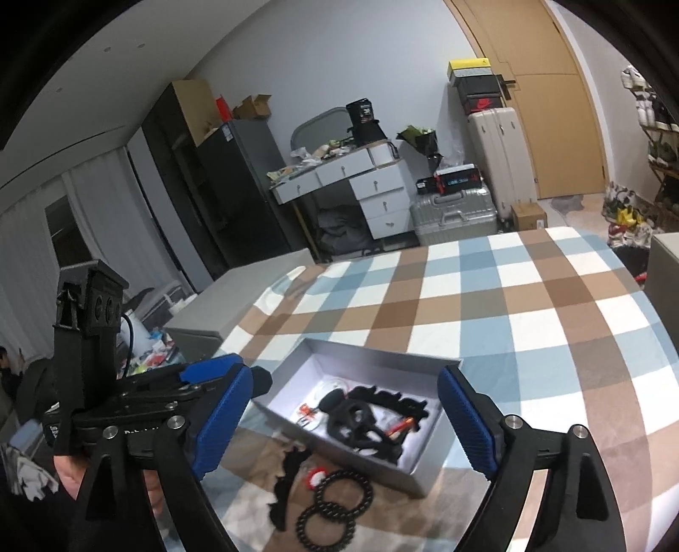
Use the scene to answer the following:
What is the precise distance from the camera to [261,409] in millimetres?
239

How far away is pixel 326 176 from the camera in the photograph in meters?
1.632

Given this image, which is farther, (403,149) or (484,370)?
(403,149)

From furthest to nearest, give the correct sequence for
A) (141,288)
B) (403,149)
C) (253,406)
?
1. (141,288)
2. (403,149)
3. (253,406)

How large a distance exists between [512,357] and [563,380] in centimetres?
6.4

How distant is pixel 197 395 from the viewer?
4.87 inches

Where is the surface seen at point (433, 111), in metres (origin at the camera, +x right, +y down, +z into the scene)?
(0.645, -1.358, 1.509)

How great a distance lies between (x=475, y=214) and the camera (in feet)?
4.025

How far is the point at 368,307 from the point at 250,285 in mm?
353

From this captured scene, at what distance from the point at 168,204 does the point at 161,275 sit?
0.961 meters

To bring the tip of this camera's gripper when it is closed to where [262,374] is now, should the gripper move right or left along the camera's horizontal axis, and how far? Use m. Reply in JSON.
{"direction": "left", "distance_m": 0.054}

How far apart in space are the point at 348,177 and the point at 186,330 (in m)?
1.407

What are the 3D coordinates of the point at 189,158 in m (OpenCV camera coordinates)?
(-1.534, -1.338, 1.964)

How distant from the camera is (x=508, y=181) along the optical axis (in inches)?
47.47

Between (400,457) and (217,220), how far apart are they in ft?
8.601

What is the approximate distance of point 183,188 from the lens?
2.175 metres

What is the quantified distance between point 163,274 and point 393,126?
10.260 ft

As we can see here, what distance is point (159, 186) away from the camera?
221.5 centimetres

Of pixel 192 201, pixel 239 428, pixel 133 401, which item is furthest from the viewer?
pixel 192 201

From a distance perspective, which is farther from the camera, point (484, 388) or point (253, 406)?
point (253, 406)

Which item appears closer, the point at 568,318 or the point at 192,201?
the point at 568,318

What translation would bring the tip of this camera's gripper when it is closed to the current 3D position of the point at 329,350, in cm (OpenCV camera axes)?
(-1.9, 2.4, 15.0)

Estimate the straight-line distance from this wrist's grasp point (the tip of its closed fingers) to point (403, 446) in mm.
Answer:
126

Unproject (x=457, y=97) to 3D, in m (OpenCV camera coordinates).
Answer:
(0.810, -1.439, 1.379)

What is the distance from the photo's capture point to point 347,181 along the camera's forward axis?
201.2cm

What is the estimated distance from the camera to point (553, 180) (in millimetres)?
1421

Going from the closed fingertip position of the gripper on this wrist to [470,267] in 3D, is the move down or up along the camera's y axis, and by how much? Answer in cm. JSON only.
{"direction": "up", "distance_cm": 8.2}
